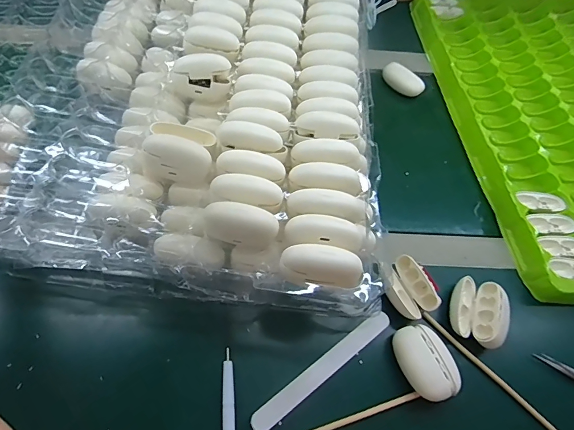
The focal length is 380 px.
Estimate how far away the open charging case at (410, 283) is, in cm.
40.2
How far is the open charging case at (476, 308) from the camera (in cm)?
40.0
